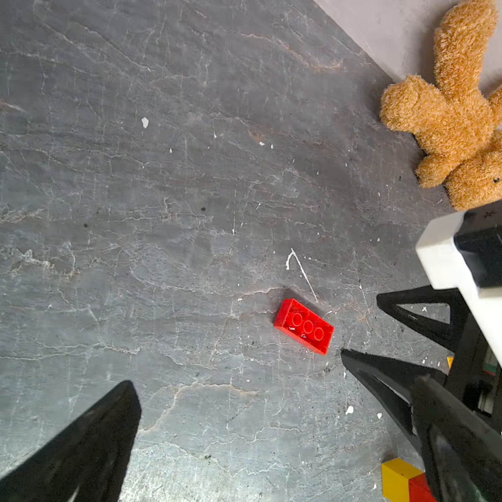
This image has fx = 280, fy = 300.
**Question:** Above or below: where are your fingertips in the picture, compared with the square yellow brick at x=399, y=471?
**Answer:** above

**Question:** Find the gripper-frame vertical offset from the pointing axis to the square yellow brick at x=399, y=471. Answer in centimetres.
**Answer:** down 29.2 cm

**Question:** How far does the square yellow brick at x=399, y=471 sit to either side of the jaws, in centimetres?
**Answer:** right 14.6 cm

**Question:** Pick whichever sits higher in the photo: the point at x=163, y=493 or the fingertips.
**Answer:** the fingertips

